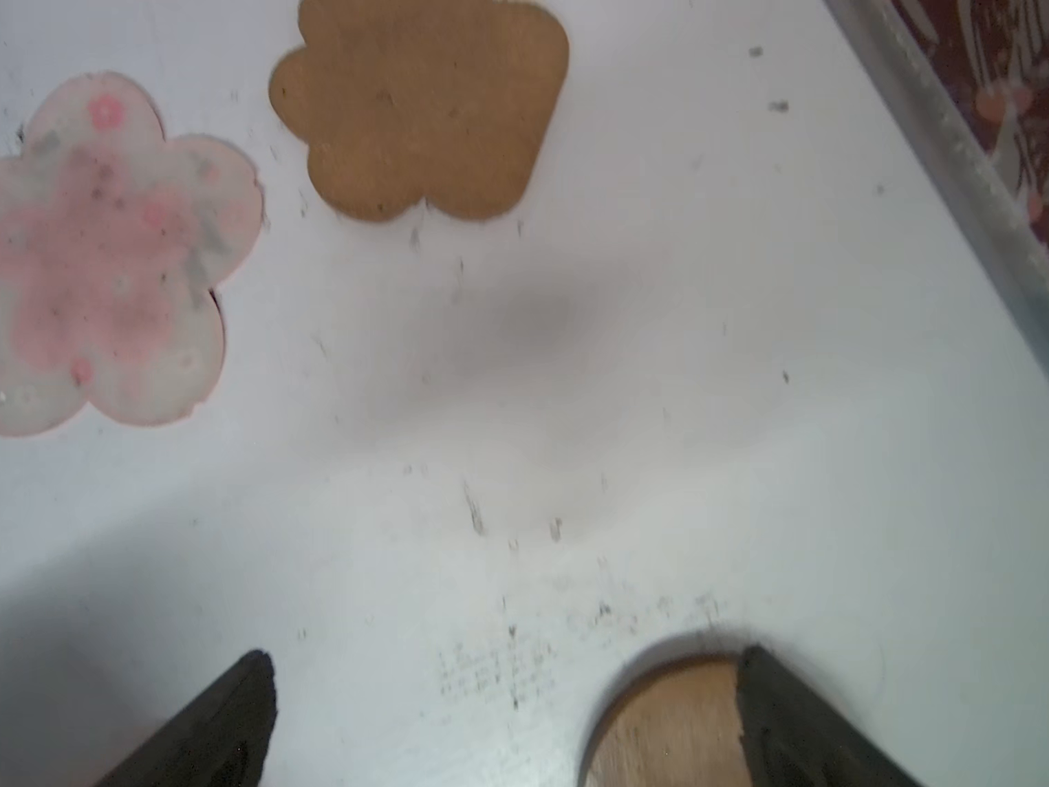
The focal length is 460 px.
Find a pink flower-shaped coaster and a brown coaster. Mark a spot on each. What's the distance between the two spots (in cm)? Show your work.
Pink flower-shaped coaster: pixel (83, 239), depth ~ 20.6 cm
Brown coaster: pixel (418, 87), depth ~ 19.6 cm
Difference across the image ~ 16.1 cm
Depth difference = 20.6 - 19.6 = 1.0 cm
Distance = sqrt(difference across the image**2 + depth difference**2) = sqrt(16.1**2 + 1.0**2) = 16.1 cm
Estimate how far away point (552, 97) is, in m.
0.191
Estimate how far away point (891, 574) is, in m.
0.173
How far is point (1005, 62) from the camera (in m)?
0.201
